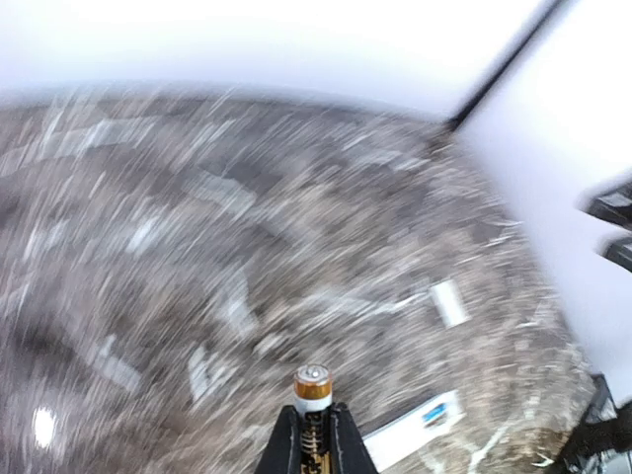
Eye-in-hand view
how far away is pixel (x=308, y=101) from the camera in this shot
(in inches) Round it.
About 23 in.
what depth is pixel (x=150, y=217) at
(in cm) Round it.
About 34 cm.
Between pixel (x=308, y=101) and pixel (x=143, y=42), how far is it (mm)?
About 312 mm.
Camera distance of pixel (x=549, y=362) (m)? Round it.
About 0.46 m.
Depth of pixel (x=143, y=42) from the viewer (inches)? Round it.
About 15 in.
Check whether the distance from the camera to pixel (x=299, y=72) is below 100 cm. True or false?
True.
